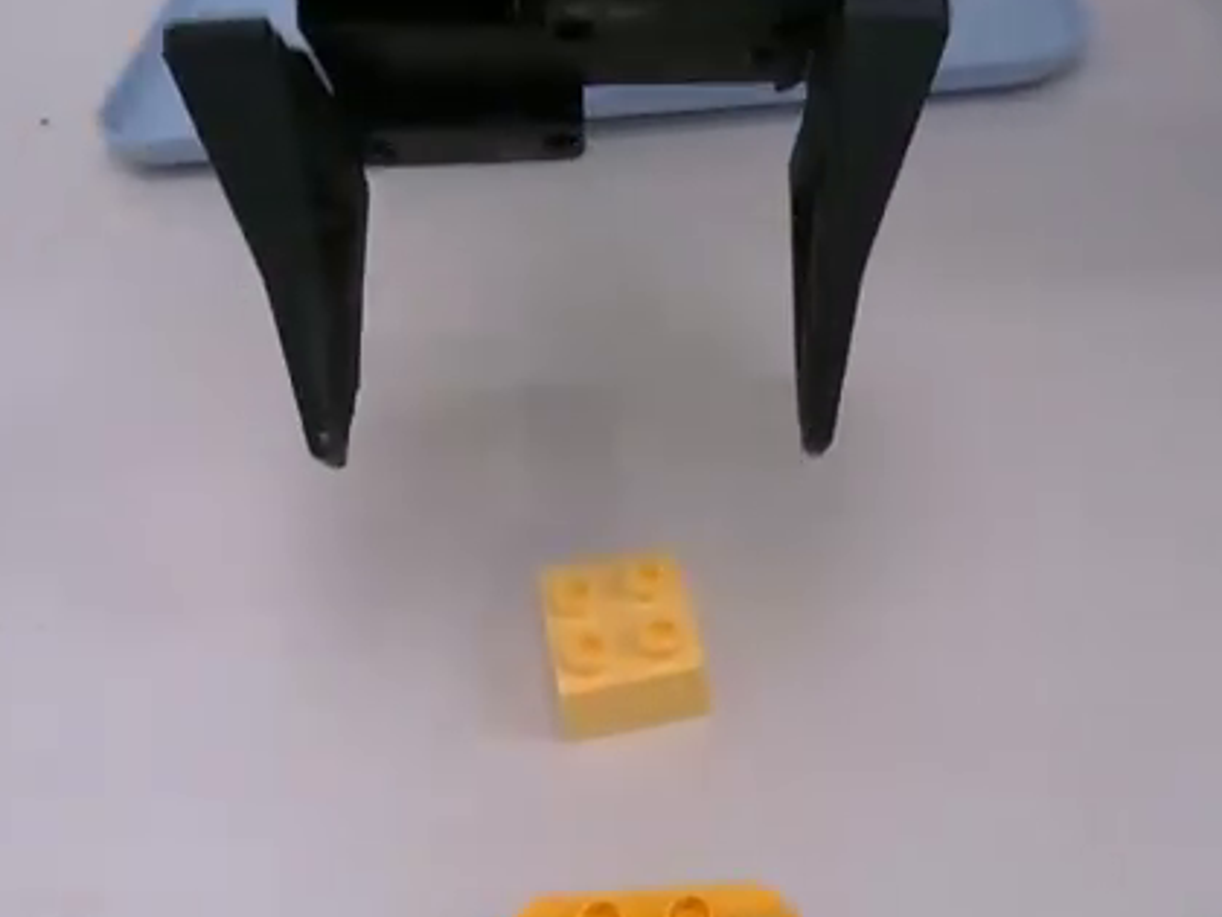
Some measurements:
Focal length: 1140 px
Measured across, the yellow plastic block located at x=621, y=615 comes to 32 mm.
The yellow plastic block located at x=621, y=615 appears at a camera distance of 255 mm.
